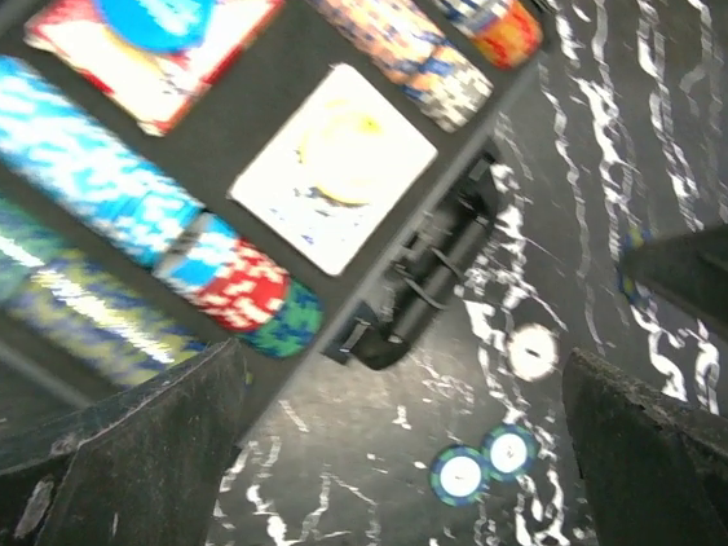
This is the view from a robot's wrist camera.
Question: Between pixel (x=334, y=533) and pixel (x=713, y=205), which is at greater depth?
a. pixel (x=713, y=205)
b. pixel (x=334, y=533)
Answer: a.

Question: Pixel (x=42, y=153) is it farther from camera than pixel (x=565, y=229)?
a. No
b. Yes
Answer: a.

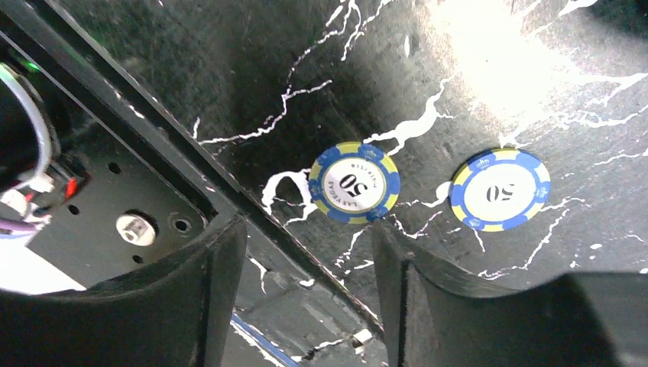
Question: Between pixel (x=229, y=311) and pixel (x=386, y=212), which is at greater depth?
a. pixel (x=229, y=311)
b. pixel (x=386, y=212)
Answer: b.

